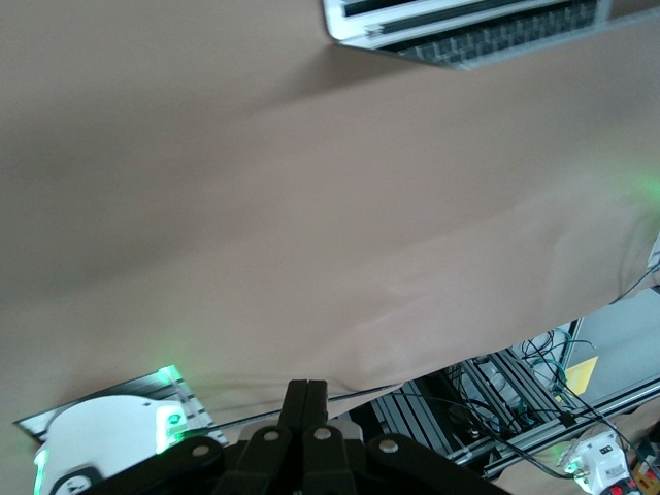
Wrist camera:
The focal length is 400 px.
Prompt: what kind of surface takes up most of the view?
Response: a plain, slightly wrinkled tan surface

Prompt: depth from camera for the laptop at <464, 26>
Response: Around 38.6 centimetres.

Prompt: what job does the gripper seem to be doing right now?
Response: not clear, it isn't visibly holding anything

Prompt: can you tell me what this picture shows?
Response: a tilted view past a black gripper of a mostly bare tan surface, with part of a laptop at the top and white equipment, cables and metal framing near the bottom.

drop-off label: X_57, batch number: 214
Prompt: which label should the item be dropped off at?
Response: it should be dropped off at X_57.

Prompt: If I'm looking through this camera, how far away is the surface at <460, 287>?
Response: I'd say 61.4 centimetres.

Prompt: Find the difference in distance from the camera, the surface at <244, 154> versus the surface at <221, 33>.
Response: Around 6.4 centimetres, I think.

